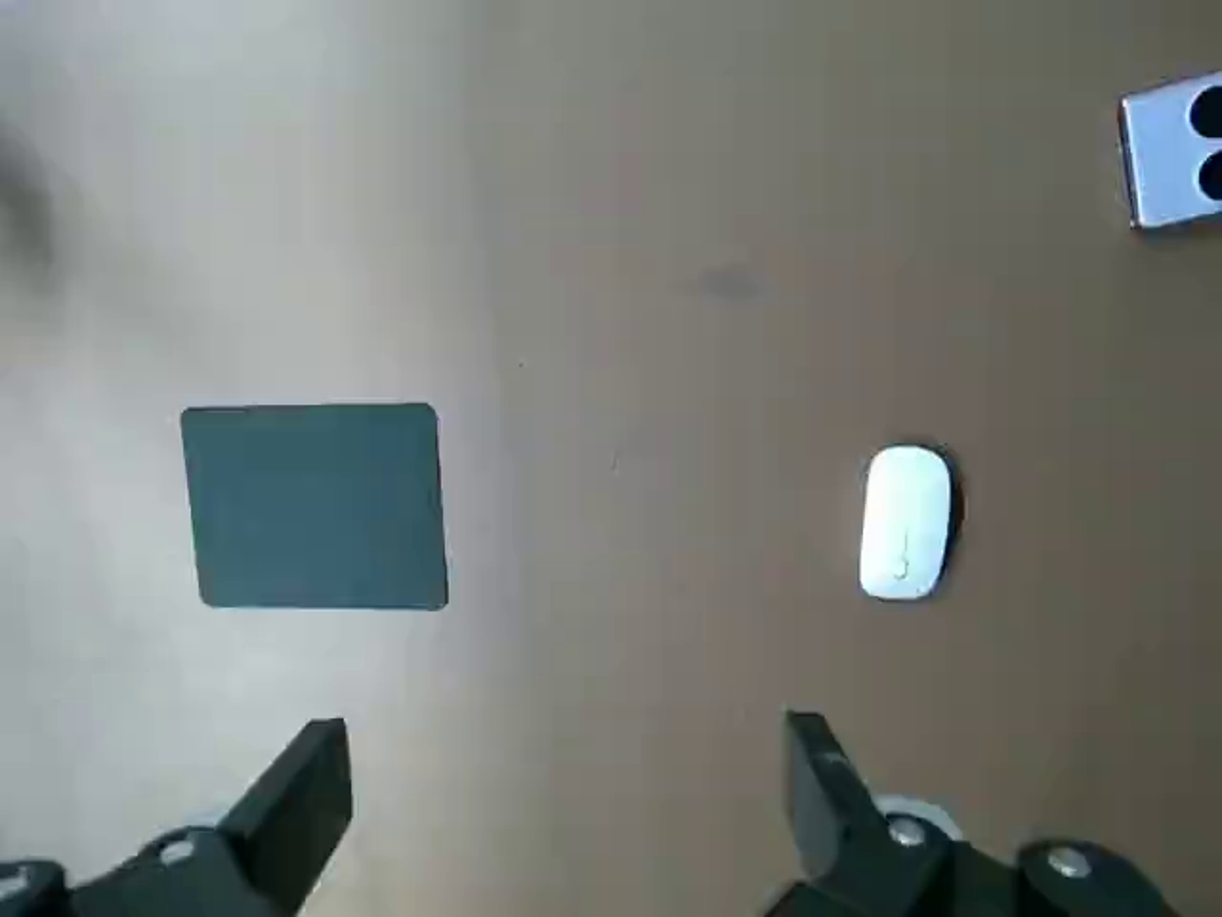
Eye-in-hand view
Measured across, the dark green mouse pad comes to 20 centimetres.
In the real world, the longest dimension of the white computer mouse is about 11 centimetres.
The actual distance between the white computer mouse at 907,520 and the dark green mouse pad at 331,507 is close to 43 centimetres.
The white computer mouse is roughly 6 centimetres across.
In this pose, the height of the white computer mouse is 2 centimetres.
